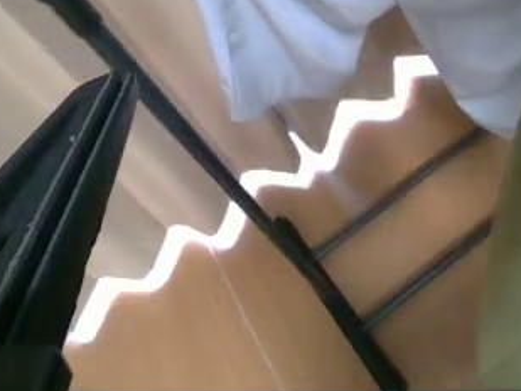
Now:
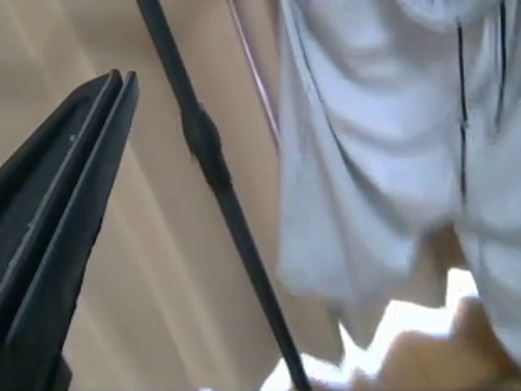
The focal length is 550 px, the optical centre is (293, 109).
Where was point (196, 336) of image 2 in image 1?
[148, 178]
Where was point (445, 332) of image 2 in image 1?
[400, 115]
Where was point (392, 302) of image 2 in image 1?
[341, 103]
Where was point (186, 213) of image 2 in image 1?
[92, 60]
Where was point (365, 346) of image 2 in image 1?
[320, 149]
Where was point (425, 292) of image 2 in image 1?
[374, 85]
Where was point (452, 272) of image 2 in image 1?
[401, 59]
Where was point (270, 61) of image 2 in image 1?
out of view
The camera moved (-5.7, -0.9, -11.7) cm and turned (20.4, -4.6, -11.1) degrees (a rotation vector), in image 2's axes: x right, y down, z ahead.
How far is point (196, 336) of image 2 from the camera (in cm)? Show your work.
Same point in image 1: (148, 178)
Lens distortion: small
Without the rotation = (148, 178) rotated by (-20.4, 4.6, 11.1) degrees = (150, 362)
Shift in x = 150 - 196 = -46 px
Pixels from centre = 150 - 293 = -143 px
Depth = (focal length × move right - pixels from centre × move ahead) / shift = (550 × (-5.7) - (-143) × (-11.7)) / (-46) = (-3135 - 1673.1) / (-46) = -4808.1 / (-46) = 104.5 cm
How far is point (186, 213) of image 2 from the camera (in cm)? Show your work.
Same point in image 1: (92, 60)
Lens distortion: small
Without the rotation = (92, 60) rotated by (-20.4, 4.6, 11.1) degrees = (131, 223)
Shift in x = 131 - 186 = -55 px
Pixels from centre = 131 - 293 = -162 px
Depth = (focal length × move right - pixels from centre × move ahead) / shift = (550 × (-5.7) - (-162) × (-11.7)) / (-55) = (-3135 - 1895.4) / (-55) = -5030.4 / (-55) = 91.5 cm
